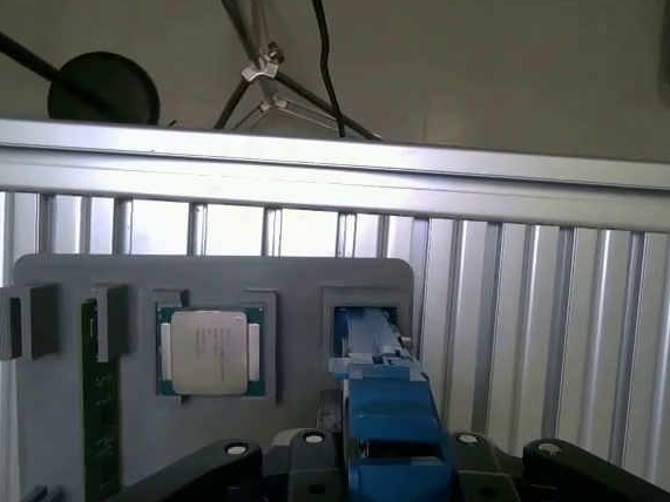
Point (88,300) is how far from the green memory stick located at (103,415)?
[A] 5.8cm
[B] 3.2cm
A
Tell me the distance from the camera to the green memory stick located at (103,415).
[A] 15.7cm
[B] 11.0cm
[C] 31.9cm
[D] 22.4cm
D
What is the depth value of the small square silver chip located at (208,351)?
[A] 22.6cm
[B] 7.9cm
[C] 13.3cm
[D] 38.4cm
A
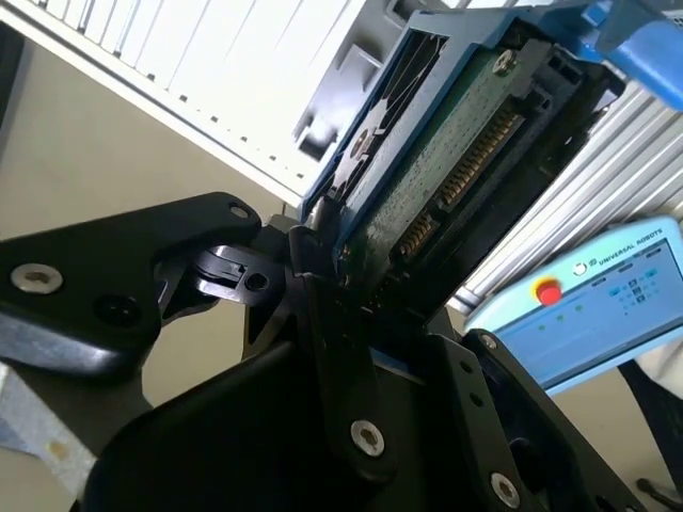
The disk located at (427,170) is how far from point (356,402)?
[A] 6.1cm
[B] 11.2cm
A
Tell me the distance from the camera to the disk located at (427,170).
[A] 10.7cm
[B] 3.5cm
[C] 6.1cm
A
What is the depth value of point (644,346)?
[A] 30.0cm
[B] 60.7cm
B
